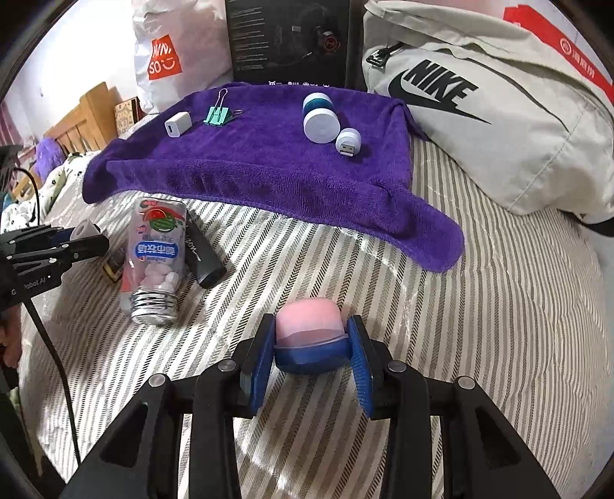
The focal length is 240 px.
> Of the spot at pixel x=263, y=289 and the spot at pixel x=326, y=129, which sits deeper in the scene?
the spot at pixel x=326, y=129
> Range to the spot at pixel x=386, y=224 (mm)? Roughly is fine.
~139 mm
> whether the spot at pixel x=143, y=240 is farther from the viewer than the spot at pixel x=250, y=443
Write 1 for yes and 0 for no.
1
